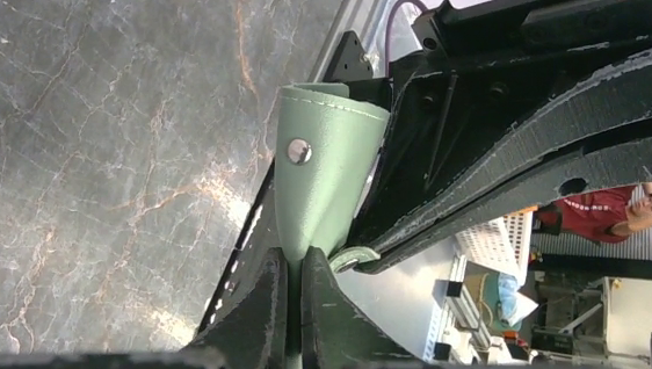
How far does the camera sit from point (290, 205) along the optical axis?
5.11 inches

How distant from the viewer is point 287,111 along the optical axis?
127 millimetres

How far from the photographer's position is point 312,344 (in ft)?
0.25

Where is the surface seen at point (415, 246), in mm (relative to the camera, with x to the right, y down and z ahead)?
(32, 22, 182)

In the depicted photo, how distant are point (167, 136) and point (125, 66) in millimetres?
55

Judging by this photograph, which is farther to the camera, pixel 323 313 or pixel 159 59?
pixel 159 59

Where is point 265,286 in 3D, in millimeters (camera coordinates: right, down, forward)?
(-13, 21, 105)

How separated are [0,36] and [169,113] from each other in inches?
4.67

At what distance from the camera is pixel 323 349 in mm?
73

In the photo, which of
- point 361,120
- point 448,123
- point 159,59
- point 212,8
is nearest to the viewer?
point 361,120

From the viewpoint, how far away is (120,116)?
1.043ft

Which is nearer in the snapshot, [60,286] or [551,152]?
[551,152]

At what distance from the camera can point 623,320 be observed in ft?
12.75

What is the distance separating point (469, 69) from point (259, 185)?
0.28 meters

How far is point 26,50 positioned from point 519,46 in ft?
0.82

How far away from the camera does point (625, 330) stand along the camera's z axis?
3852 millimetres

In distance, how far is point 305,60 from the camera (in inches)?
19.97

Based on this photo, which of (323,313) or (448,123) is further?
(448,123)

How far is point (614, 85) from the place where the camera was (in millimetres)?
150

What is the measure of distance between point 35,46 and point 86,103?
42mm

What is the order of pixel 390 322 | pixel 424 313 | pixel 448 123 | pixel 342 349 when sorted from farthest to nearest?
1. pixel 424 313
2. pixel 390 322
3. pixel 448 123
4. pixel 342 349

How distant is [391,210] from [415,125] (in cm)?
4.2

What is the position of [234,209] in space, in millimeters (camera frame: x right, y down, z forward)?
(-76, 21, 415)
